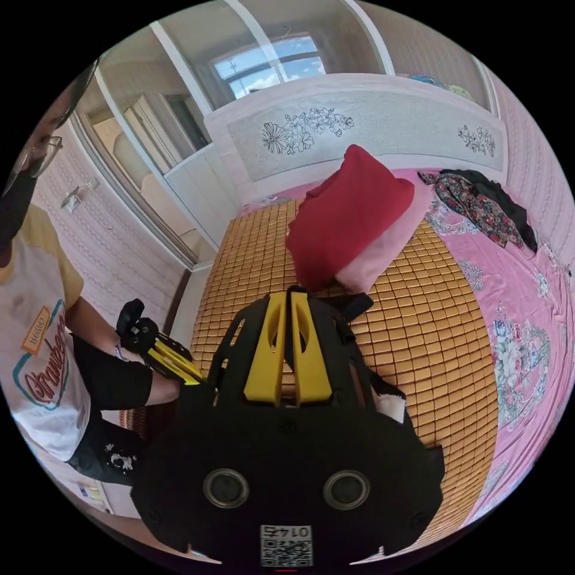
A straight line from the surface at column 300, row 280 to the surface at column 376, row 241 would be 20 centimetres long.
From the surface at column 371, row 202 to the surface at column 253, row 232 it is 49 centimetres.
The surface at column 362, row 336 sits 33 centimetres from the camera.
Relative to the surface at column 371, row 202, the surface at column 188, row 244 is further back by 124 centimetres.
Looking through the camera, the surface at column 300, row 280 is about 42 centimetres away.
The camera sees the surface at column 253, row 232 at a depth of 65 centimetres.
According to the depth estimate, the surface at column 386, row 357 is 29 centimetres from the camera.
